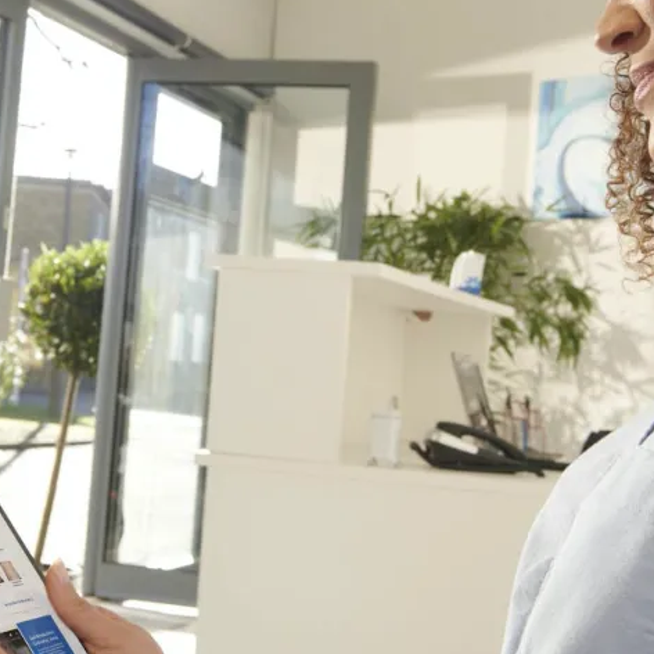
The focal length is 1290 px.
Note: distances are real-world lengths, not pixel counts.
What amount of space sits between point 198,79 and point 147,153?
0.36m

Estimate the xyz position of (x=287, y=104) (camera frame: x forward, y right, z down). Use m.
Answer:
(5.09, -0.16, -0.88)

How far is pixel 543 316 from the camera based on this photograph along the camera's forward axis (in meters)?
5.17

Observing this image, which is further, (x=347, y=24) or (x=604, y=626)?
(x=347, y=24)

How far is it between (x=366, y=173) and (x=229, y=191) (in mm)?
685

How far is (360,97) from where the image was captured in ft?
15.9

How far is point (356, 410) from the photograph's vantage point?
275 centimetres

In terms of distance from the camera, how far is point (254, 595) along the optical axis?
2.38 metres

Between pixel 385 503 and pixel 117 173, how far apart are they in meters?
3.08

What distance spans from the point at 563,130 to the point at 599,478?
182 inches

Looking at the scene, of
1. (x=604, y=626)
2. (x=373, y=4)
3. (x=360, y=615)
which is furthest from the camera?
(x=373, y=4)

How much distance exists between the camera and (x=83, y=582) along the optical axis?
16.8 ft

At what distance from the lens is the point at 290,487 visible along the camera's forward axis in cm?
238

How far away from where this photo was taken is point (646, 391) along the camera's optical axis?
17.0 ft

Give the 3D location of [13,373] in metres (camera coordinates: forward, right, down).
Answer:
(5.40, -1.29, 0.19)

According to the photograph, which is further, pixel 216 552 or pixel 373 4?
pixel 373 4

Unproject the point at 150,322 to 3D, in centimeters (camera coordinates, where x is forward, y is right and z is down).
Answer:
(512, -69, -2)

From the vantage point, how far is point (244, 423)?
2421mm

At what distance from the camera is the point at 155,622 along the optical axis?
4695mm

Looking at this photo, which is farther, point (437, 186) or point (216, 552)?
point (437, 186)

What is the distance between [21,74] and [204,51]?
112cm

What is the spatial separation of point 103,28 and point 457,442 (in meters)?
2.91

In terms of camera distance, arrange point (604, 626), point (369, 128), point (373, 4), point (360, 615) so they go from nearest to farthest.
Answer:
point (604, 626) < point (360, 615) < point (369, 128) < point (373, 4)
